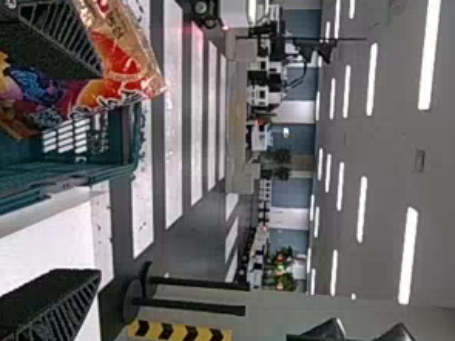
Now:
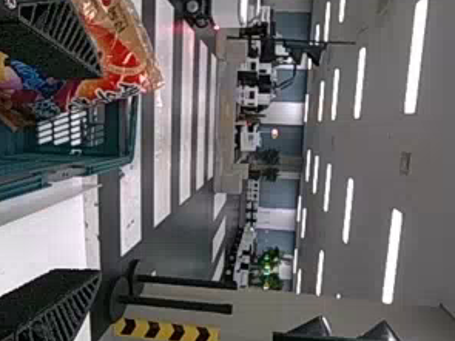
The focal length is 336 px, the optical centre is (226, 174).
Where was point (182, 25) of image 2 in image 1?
[191, 26]
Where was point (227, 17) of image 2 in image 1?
[236, 17]
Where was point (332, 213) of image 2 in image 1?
[345, 212]
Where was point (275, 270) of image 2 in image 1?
[288, 270]
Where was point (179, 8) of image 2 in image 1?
[187, 9]
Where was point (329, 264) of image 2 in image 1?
[343, 264]
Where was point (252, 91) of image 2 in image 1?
[262, 91]
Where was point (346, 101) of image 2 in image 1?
[358, 98]
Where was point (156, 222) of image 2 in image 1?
[168, 224]
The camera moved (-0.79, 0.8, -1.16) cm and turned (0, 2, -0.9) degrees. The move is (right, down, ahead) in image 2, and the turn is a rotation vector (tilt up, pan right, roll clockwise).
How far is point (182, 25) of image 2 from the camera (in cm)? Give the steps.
Match in image 1: (191, 26)
Lens distortion: small
Without the rotation = (191, 26) rotated by (0, -2, 0.9) degrees = (181, 25)
Disparity in x = 181 − 182 = -1 px, too small to triangulate
Depth by eye ≈ 387.8 cm
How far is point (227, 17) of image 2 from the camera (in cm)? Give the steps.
Match in image 1: (236, 17)
Lens distortion: small
Without the rotation = (236, 17) rotated by (0, -2, 0.9) degrees = (227, 17)
Disparity in x = 227 − 227 = 0 px, too small to triangulate
Depth by eye ≈ 398.3 cm
